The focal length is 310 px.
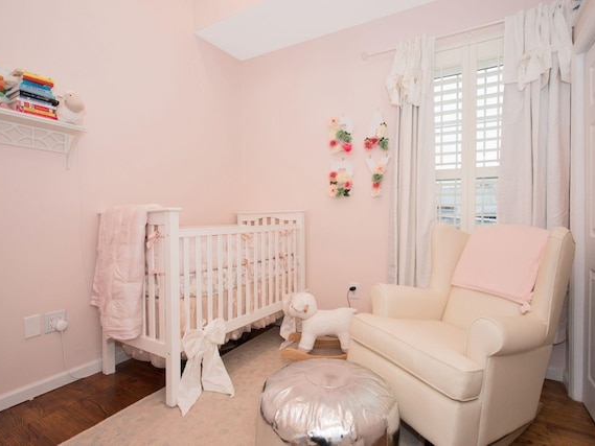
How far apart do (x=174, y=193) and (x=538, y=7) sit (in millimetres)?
2654

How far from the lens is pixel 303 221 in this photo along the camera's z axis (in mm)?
2624

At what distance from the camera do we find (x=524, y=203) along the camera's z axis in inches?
71.6

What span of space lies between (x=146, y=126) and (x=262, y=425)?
6.72ft

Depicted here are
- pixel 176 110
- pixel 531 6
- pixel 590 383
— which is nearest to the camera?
pixel 590 383

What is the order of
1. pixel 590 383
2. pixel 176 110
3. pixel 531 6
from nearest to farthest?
pixel 590 383 < pixel 531 6 < pixel 176 110

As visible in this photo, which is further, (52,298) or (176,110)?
(176,110)

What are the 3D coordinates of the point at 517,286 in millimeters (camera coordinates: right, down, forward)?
(1032, 299, 1446)

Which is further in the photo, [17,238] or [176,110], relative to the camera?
[176,110]

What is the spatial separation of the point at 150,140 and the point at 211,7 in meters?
1.17

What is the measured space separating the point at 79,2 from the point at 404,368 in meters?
2.62

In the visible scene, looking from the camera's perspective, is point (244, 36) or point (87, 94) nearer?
point (87, 94)

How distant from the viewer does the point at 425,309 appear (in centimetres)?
170

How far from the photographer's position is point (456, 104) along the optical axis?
82.9 inches

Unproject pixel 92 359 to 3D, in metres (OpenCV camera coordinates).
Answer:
(-1.25, 0.84, 1.94)

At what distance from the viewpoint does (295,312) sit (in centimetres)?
206

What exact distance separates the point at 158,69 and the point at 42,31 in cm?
71

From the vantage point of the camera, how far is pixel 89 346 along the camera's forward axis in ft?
6.34

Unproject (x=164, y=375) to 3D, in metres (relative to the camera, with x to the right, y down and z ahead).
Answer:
(-0.80, 0.93, 1.92)

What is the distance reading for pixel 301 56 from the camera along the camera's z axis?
8.96ft

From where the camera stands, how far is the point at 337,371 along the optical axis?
120cm

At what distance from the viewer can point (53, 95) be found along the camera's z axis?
5.45 ft

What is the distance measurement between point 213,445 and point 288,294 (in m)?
1.23
